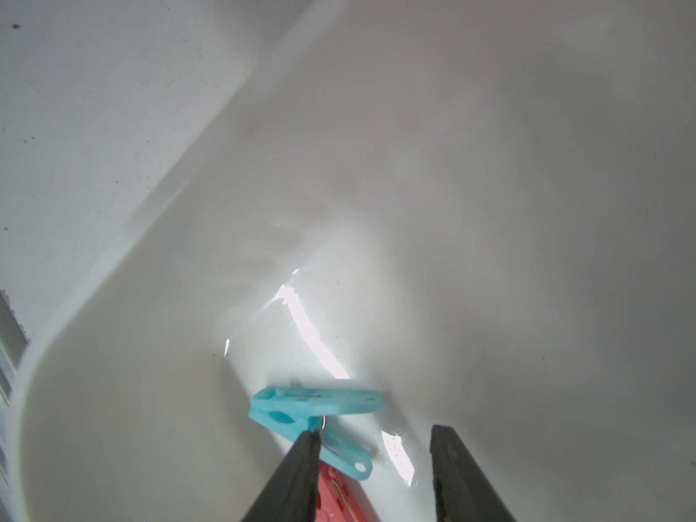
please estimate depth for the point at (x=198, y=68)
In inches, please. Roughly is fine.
Roughly 5 inches from the viewpoint.
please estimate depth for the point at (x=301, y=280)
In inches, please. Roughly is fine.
Roughly 5 inches from the viewpoint.
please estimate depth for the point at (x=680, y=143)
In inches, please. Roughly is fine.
Roughly 4 inches from the viewpoint.
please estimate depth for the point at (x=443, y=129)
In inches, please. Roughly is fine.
Roughly 5 inches from the viewpoint.
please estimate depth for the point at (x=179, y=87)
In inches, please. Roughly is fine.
Roughly 5 inches from the viewpoint.
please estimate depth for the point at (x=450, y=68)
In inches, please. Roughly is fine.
Roughly 5 inches from the viewpoint.
